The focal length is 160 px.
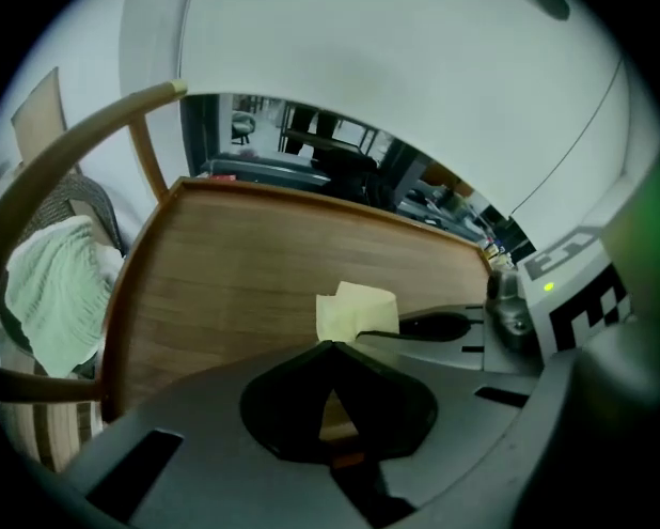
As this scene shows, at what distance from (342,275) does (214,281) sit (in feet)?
0.432

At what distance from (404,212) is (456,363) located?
890 millimetres

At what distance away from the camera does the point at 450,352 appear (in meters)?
0.079

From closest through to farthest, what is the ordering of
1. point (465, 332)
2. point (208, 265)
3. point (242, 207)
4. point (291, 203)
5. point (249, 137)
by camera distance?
point (465, 332), point (208, 265), point (242, 207), point (291, 203), point (249, 137)

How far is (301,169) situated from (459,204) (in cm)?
138.8

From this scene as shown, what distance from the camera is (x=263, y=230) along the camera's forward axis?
0.575ft

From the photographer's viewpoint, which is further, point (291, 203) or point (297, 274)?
point (291, 203)

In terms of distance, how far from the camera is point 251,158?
66.9cm

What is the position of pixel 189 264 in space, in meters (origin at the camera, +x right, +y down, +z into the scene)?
(-0.138, 0.000, 0.129)

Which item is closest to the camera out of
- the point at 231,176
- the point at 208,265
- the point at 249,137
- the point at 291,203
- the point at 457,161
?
the point at 208,265

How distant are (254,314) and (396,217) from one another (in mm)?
244

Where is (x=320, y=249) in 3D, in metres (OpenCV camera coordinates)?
(-0.011, -0.018, 0.188)

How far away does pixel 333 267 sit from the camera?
18.2 cm

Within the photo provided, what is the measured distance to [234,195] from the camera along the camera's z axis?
183mm

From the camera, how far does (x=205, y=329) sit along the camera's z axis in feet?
0.365

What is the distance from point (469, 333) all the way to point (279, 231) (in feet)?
0.660

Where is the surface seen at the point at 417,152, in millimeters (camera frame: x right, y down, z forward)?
(343, -443, 516)

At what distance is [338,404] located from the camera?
11.9 centimetres

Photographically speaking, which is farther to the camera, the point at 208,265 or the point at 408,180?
the point at 408,180

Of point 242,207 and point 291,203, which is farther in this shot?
point 291,203

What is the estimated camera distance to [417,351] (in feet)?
0.295

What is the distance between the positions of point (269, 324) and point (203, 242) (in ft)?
0.368

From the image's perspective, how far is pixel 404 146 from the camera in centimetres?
59.3
